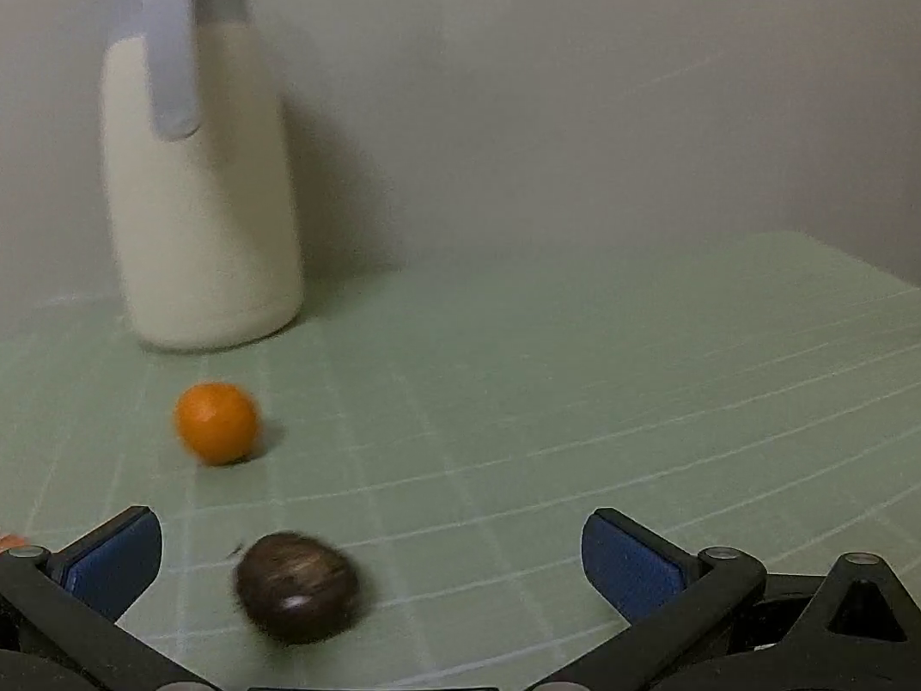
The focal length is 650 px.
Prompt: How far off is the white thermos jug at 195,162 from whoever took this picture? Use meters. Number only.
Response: 0.364

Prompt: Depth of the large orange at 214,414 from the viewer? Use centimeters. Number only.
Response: 27.1

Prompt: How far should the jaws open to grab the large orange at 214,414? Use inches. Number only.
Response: 1.5

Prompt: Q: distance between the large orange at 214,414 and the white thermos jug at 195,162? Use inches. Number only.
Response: 6.8

